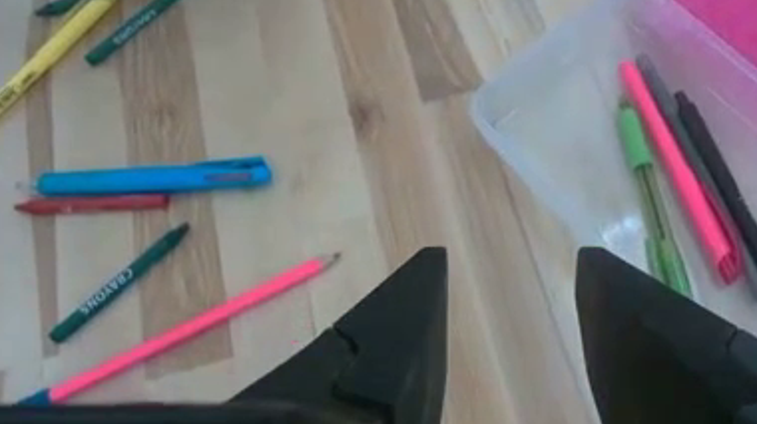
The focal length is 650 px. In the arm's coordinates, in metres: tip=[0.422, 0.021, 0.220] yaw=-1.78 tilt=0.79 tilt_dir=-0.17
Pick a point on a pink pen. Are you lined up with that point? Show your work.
Pink pen: at (718, 247)
Where the gripper would land if lowered vertically: (489, 393)
Error right in the picture ≈ 0.117 m
Error up in the picture ≈ 0.069 m
Picture right, in the arm's axes = (cos(yaw), sin(yaw)) = (cos(-1.78), sin(-1.78)) = (-0.208, -0.978)
Picture up, in the arm's axes = (-sin(yaw), cos(yaw)) = (0.978, -0.208)
Move = error right × picture right + error up × picture up = 0.117 × (-0.208, -0.978) + 0.069 × (0.978, -0.208) = (0.043, -0.129) m
Goal = tip + move = (0.422, 0.021) + (0.043, -0.129) = (0.465, -0.108) m
Length of the move = √(0.043² + (-0.129)²) = 0.136 m
Lined up (within 0.02 m)? 0.136 ≥ 0.02, so no
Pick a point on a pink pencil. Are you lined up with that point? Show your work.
Pink pencil: at (297, 275)
Where the gripper would land if lowered vertically: (489, 393)
Error right in the picture ≈ -0.102 m
Error up in the picture ≈ 0.059 m
Picture right, in the arm's axes = (cos(yaw), sin(yaw)) = (cos(-1.78), sin(-1.78)) = (-0.208, -0.978)
Picture up, in the arm's axes = (-sin(yaw), cos(yaw)) = (0.978, -0.208)
Move = error right × picture right + error up × picture up = -0.102 × (-0.208, -0.978) + 0.059 × (0.978, -0.208) = (0.079, 0.087) m
Goal = tip + move = (0.422, 0.021) + (0.079, 0.087) = (0.501, 0.108) m
Length of the move = √(0.079² + 0.087²) = 0.118 m
Lined up (within 0.02 m)? 0.118 ≥ 0.02, so no
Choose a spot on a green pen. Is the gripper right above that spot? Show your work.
Green pen: at (120, 283)
Where the gripper would land if lowered vertically: (489, 393)
Error right in the picture ≈ -0.197 m
Error up in the picture ≈ 0.055 m
Picture right, in the arm's axes = (cos(yaw), sin(yaw)) = (cos(-1.78), sin(-1.78)) = (-0.208, -0.978)
Picture up, in the arm's axes = (-sin(yaw), cos(yaw)) = (0.978, -0.208)
Move = error right × picture right + error up × picture up = -0.197 × (-0.208, -0.978) + 0.055 × (0.978, -0.208) = (0.095, 0.181) m
Goal = tip + move = (0.422, 0.021) + (0.095, 0.181) = (0.517, 0.202) m
Length of the move = √(0.095² + 0.181²) = 0.204 m
Lined up (within 0.02 m)? 0.204 ≥ 0.02, so no
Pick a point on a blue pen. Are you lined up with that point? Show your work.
Blue pen: at (236, 174)
Where the gripper would land if lowered vertically: (489, 393)
Error right in the picture ≈ -0.140 m
Error up in the picture ≈ 0.115 m
Picture right, in the arm's axes = (cos(yaw), sin(yaw)) = (cos(-1.78), sin(-1.78)) = (-0.208, -0.978)
Picture up, in the arm's axes = (-sin(yaw), cos(yaw)) = (0.978, -0.208)
Move = error right × picture right + error up × picture up = -0.140 × (-0.208, -0.978) + 0.115 × (0.978, -0.208) = (0.142, 0.113) m
Goal = tip + move = (0.422, 0.021) + (0.142, 0.113) = (0.564, 0.134) m
Length of the move = √(0.142² + 0.113²) = 0.181 m
Lined up (within 0.02 m)? 0.181 ≥ 0.02, so no
